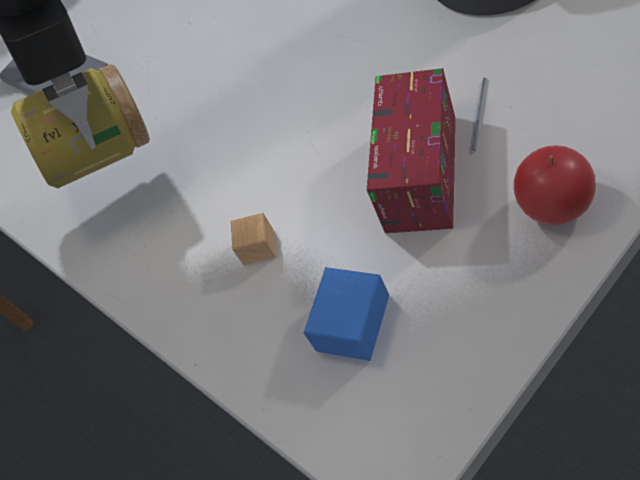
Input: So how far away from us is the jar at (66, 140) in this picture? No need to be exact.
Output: roughly 78 centimeters
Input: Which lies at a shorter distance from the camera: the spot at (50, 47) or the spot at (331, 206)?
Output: the spot at (50, 47)
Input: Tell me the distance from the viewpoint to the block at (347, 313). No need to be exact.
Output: roughly 74 centimeters
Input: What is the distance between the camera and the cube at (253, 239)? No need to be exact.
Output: roughly 81 centimeters
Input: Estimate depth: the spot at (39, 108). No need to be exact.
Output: roughly 78 centimeters
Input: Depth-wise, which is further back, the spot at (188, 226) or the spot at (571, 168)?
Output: the spot at (188, 226)
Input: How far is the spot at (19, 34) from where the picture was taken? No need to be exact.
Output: roughly 69 centimeters
